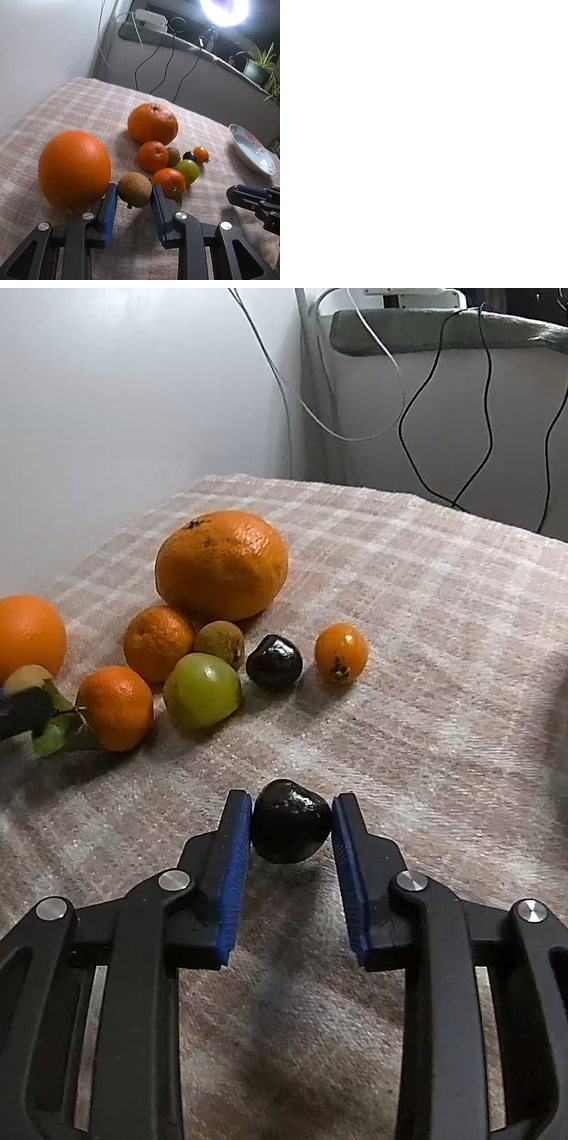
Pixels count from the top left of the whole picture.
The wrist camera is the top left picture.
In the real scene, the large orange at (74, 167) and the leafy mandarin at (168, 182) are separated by 0.089 m, point to point.
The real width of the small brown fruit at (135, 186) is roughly 0.026 m.
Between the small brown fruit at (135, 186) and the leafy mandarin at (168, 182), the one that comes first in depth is the small brown fruit.
